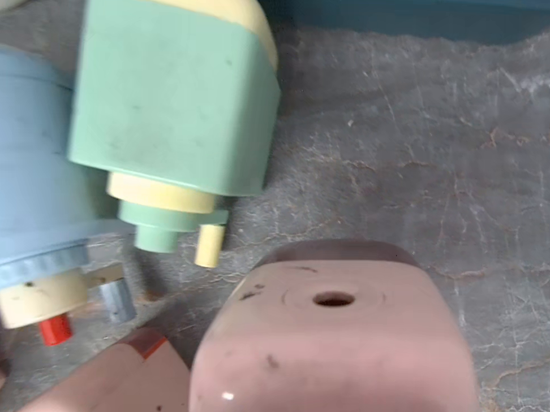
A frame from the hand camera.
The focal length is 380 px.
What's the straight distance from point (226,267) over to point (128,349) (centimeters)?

5.6

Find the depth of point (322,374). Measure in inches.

2.4

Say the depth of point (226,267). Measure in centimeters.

20.3

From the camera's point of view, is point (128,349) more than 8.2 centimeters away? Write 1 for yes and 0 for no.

1

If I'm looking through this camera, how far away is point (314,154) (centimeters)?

19.8

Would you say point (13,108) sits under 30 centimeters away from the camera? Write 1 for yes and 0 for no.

1

